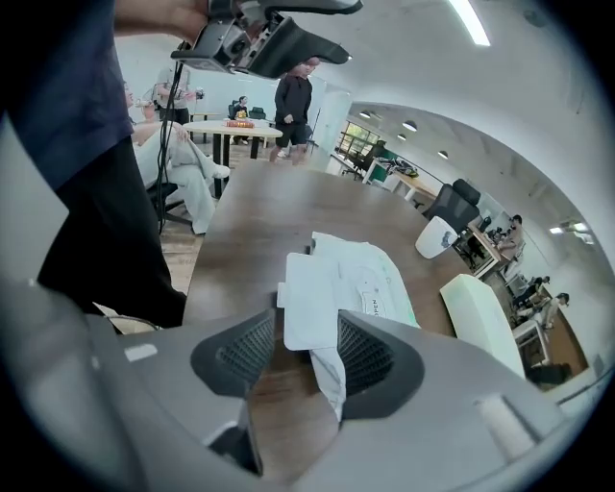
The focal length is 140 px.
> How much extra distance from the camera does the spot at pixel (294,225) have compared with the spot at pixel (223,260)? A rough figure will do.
The depth gap between the spot at pixel (223,260) and the farther spot at pixel (294,225) is 9 centimetres.
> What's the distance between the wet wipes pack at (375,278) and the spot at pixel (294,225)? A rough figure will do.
The wet wipes pack at (375,278) and the spot at pixel (294,225) sit about 16 centimetres from each other.
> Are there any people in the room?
Yes, several people can be seen in the room.
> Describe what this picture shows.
A gripper reaches toward a soft white packet on a brown table in an office-like room, with people and other desks in the background.
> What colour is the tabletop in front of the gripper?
The tabletop is brown.
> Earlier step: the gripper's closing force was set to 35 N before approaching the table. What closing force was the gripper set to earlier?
The gripper's closing force was set to 35 N.
